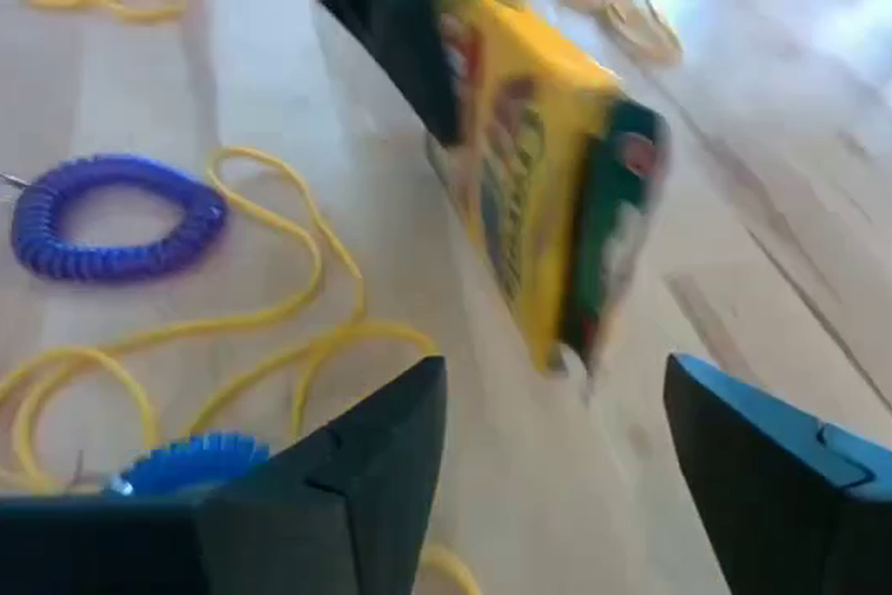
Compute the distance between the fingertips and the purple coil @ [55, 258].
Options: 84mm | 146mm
146mm
